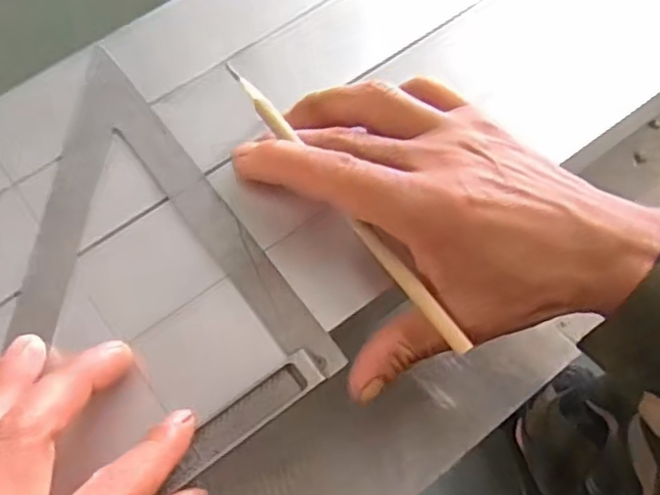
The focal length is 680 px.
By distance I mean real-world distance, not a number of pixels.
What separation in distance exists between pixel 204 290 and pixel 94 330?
52mm

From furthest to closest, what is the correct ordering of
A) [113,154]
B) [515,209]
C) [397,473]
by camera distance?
[397,473]
[113,154]
[515,209]

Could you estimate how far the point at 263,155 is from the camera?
0.288 m

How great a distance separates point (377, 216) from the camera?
283mm

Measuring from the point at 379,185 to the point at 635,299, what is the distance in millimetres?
120

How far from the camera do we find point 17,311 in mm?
309

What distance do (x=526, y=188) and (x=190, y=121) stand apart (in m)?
0.170

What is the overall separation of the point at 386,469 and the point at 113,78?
0.848 feet

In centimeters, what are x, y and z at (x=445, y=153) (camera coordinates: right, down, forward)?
(4.9, -3.9, 28.8)

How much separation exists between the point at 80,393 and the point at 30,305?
0.211 feet

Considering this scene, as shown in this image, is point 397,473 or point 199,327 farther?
point 397,473

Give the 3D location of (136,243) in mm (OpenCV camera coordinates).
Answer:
(-92, -2, 325)

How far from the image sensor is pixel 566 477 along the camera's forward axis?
0.649m

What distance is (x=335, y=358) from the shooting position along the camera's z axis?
0.301 m

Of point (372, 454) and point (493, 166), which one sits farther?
point (372, 454)

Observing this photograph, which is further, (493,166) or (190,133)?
(190,133)

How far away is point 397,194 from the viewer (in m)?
0.277

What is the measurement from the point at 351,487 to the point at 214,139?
204 millimetres

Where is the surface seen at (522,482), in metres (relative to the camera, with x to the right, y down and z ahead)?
(0.226, 0.276, 0.783)

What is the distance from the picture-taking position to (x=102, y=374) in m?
0.280

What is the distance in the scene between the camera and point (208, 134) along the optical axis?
346 mm

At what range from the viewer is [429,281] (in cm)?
29.1

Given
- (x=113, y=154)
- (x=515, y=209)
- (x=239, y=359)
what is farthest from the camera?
(x=113, y=154)
